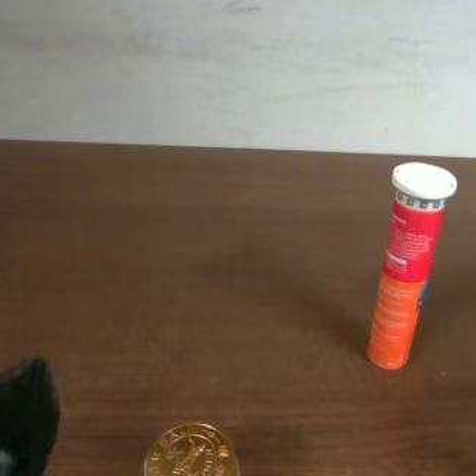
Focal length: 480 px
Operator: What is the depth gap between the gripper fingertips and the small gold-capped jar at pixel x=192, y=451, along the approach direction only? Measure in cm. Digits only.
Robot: 7
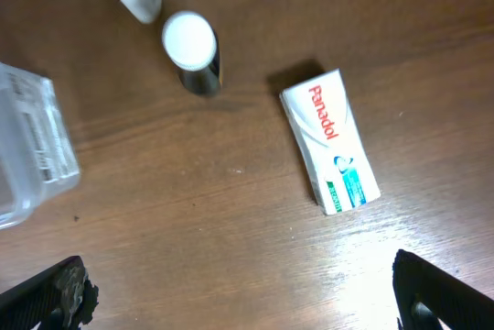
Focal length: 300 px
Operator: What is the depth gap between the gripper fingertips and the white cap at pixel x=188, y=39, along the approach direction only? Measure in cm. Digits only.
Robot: 12
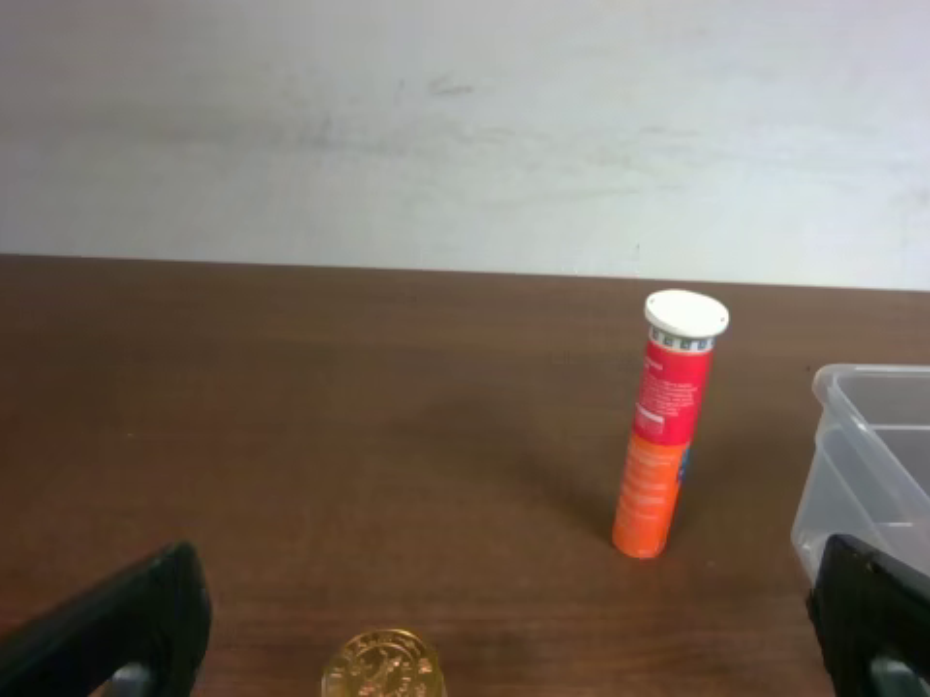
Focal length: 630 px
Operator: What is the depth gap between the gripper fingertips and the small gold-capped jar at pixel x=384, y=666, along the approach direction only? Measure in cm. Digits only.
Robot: 10
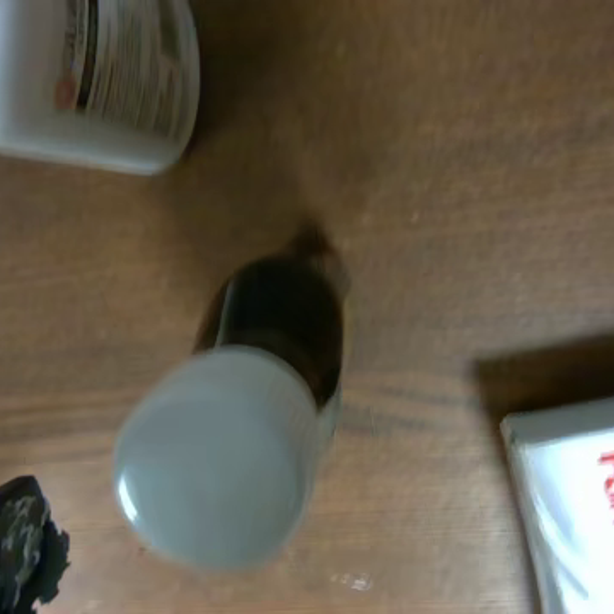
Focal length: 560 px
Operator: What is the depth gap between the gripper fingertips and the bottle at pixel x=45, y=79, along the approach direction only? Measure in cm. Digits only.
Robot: 3
